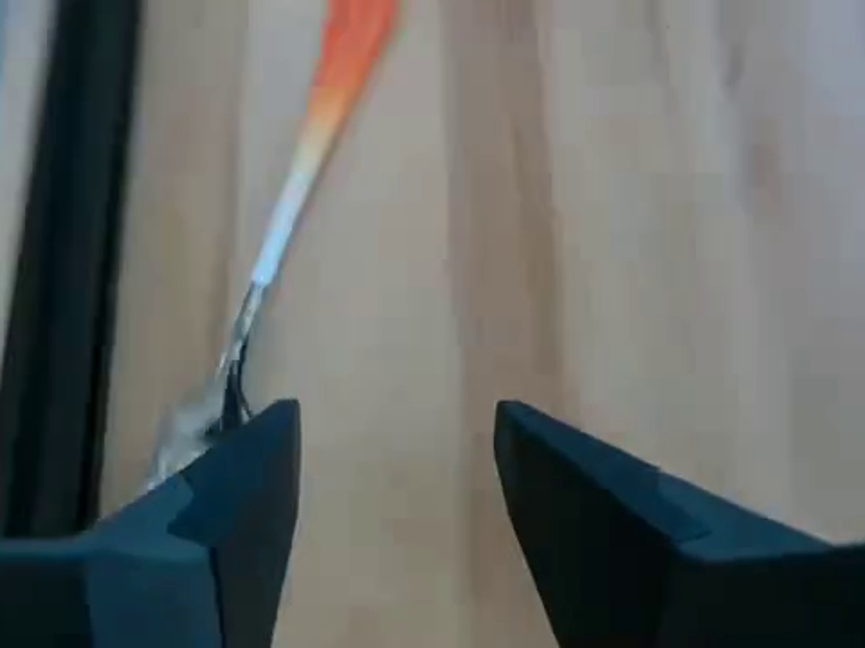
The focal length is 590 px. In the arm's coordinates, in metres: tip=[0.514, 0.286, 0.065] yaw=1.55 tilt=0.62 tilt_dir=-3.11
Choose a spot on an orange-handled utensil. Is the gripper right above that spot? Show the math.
Orange-handled utensil: at (312, 125)
Going straight down, the gripper lands at: (399, 450)
Error right in the image ~ -0.024 m
Error up in the image ~ 0.101 m
Image right, in the arm's axes = (cos(yaw), sin(yaw)) = (cos(1.55), sin(1.55)) = (0.021, 1.000)
Image up, in the arm's axes = (-sin(yaw), cos(yaw)) = (-1.000, 0.021)
Move = error right * image right + error up * image up = -0.024 * (0.021, 1.000) + 0.101 * (-1.000, 0.021) = (-0.102, -0.022) m
Target = tip + move = (0.514, 0.286) + (-0.102, -0.022) = (0.412, 0.264) m
Distance to move = sqrt((-0.102)**2 + (-0.022)**2) = 0.104 m
Lined up (within 0.02 m)? 0.104 >= 0.02, so no
